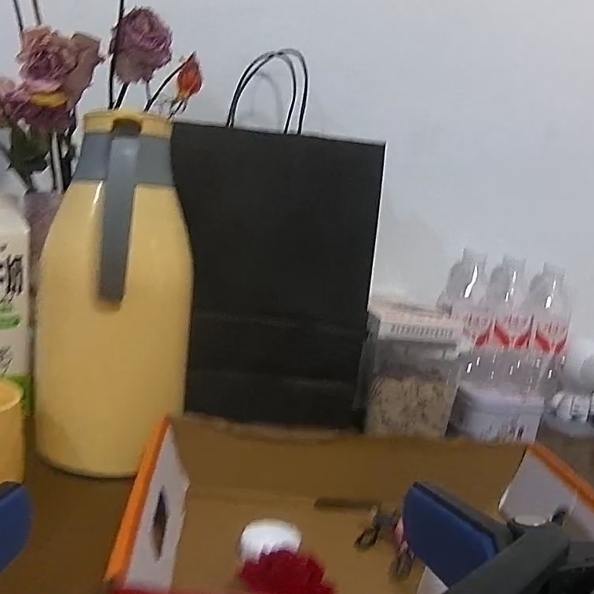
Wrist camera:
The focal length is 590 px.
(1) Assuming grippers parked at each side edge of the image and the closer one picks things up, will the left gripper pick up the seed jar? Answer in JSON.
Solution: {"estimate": "no"}
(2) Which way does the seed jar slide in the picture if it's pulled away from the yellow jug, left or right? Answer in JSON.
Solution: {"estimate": "right"}
